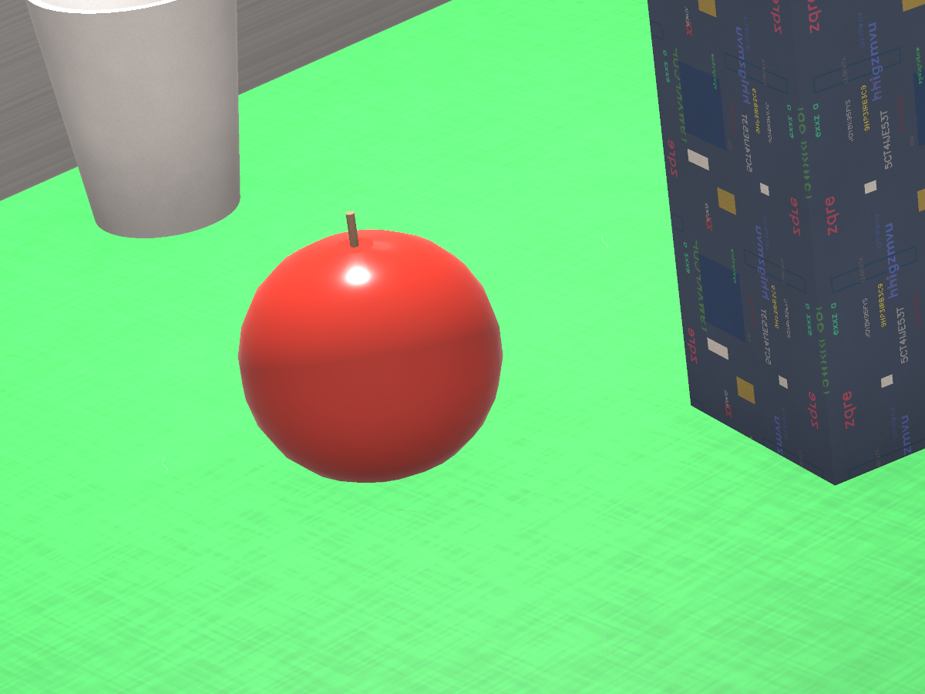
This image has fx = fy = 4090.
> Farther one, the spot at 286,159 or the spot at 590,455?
The spot at 286,159.
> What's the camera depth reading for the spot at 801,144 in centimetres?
110.4 centimeters.
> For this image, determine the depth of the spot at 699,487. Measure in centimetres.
115.7 centimeters.
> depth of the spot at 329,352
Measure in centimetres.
114.4 centimeters.
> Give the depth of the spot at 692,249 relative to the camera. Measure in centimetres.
117.3 centimeters.
